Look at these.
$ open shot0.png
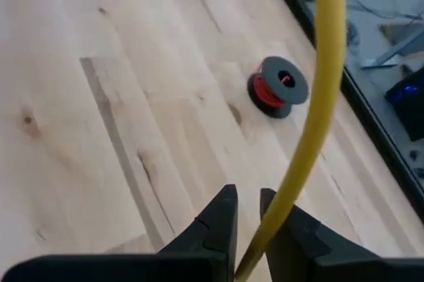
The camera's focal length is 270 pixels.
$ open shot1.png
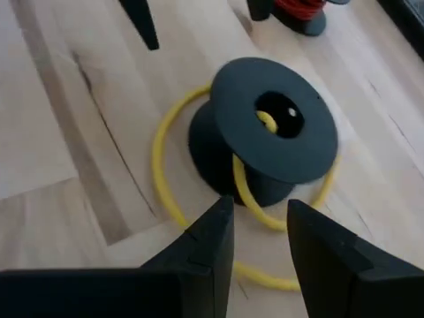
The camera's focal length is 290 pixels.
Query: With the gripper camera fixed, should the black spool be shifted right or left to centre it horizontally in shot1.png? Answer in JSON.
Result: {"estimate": "left"}
